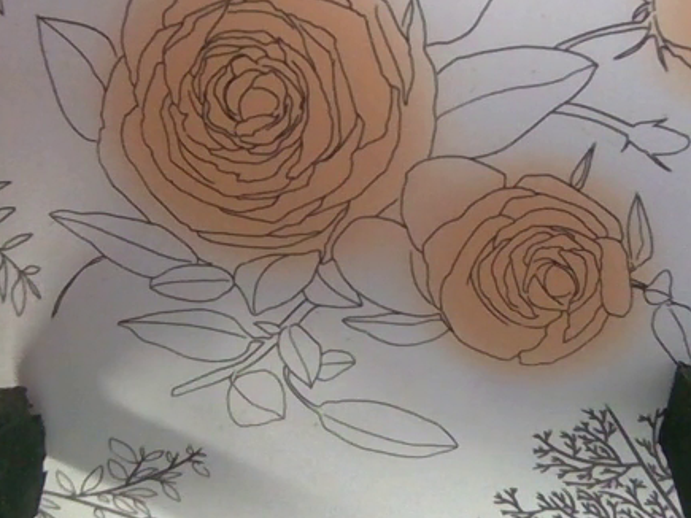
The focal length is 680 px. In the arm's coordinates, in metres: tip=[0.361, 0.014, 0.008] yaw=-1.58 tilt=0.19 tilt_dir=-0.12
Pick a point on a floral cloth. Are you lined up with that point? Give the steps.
Floral cloth: pixel (353, 429)
Going straight down, the gripper lands at: (367, 416)
Offset right in the picture: about -0.002 m
Offset up in the picture: about -0.002 m
Picture right, in the arm's axes = (cos(yaw), sin(yaw)) = (cos(-1.58), sin(-1.58)) = (-0.009, -1.000)
Picture up, in the arm's axes = (-sin(yaw), cos(yaw)) = (1.000, -0.009)
Move = offset right * picture right + offset up * picture up = -0.002 * (-0.009, -1.000) + (-0.002) * (1.000, -0.009) = (-0.002, 0.002) m
Goal = tip + move = (0.361, 0.014) + (-0.002, 0.002) = (0.359, 0.016) m
Length of the move = sqrt((-0.002)^2 + 0.002^2) = 0.003 m
Lined up (within 0.02 m)? 0.003 < 0.02, so yes
